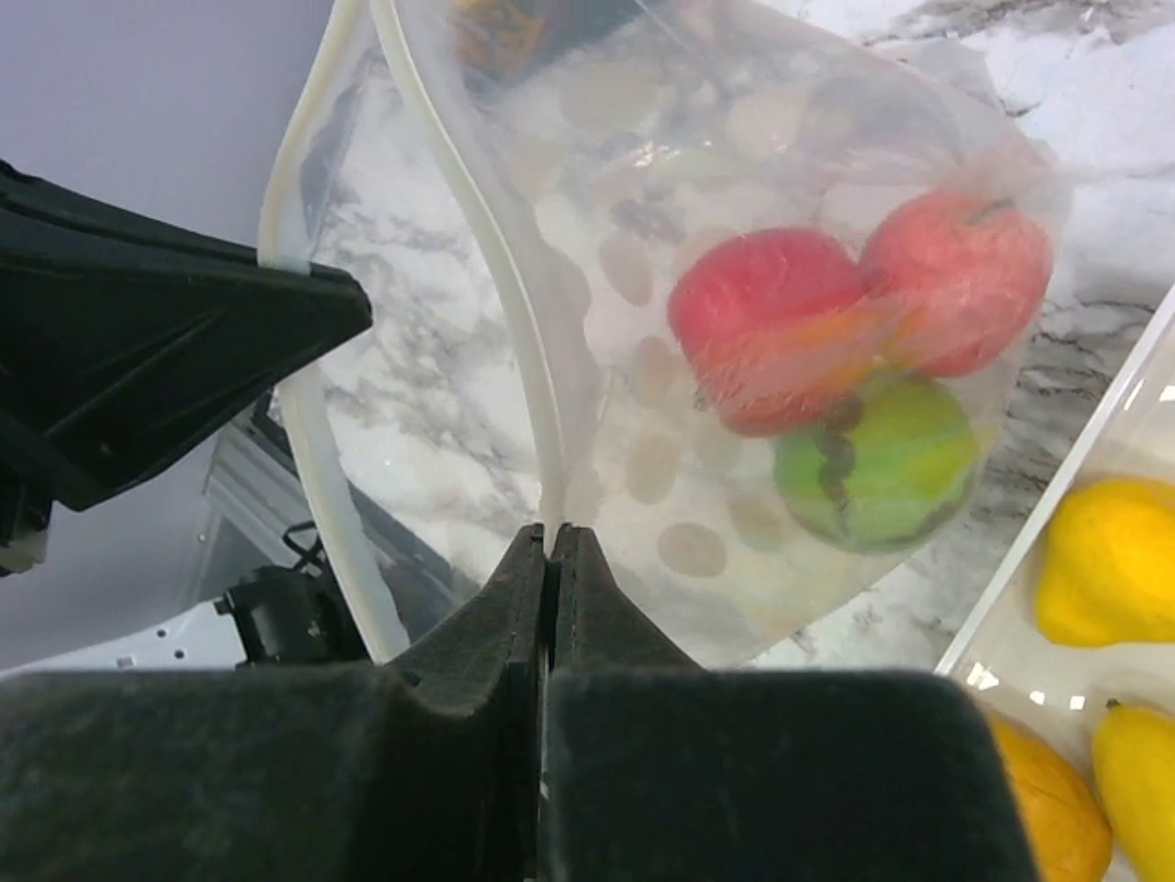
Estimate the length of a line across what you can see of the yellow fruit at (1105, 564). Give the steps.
Actual size ~ 7.3 cm
Endpoints: (1105, 480), (1105, 644)
Apparent size = 644 - 480 = 164 px
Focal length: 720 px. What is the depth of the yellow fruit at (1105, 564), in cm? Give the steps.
Depth = focal length * actual size / apparent size = 720 * 7.3 / 164 = 32.0 cm
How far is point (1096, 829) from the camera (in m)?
0.32
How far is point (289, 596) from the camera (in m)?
0.51
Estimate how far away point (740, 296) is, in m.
0.24
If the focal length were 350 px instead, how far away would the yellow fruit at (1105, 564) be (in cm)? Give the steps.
Depth = focal length * actual size / apparent size = 350 * 7.3 / 164 = 15.6 cm
